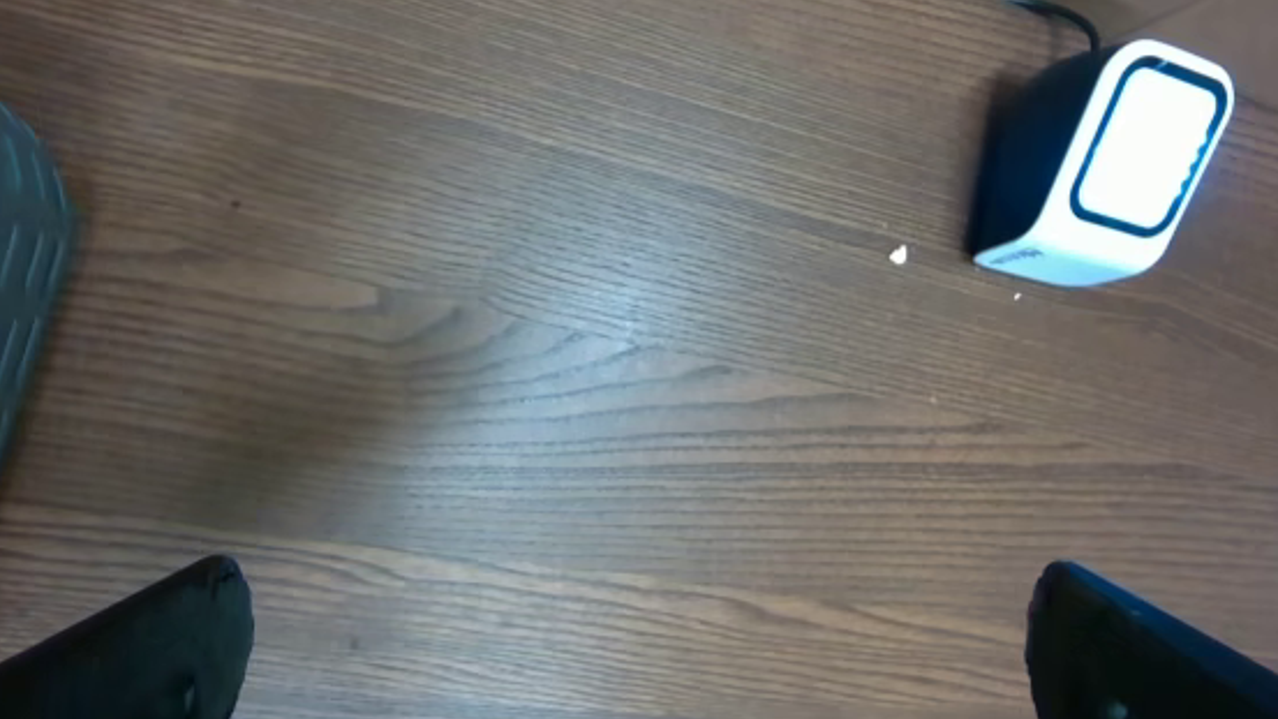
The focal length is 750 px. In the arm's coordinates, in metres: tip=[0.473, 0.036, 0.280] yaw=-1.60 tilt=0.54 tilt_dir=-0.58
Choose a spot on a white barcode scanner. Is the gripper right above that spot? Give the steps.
White barcode scanner: at (1105, 135)
Where the gripper would land: (451, 404)
Error right in the picture ≈ 0.319 m
Error up in the picture ≈ 0.140 m
Picture right, in the arm's axes = (cos(yaw), sin(yaw)) = (cos(-1.60), sin(-1.60)) = (-0.029, -1.000)
Picture up, in the arm's axes = (-sin(yaw), cos(yaw)) = (1.000, -0.029)
Move = error right × picture right + error up × picture up = 0.319 × (-0.029, -1.000) + 0.140 × (1.000, -0.029) = (0.131, -0.323) m
New position = tip + move = (0.473, 0.036) + (0.131, -0.323) = (0.604, -0.287) m
Length of the move = √(0.131² + (-0.323)²) = 0.349 m
Lined up (within 0.02 m)? 0.349 ≥ 0.02, so no
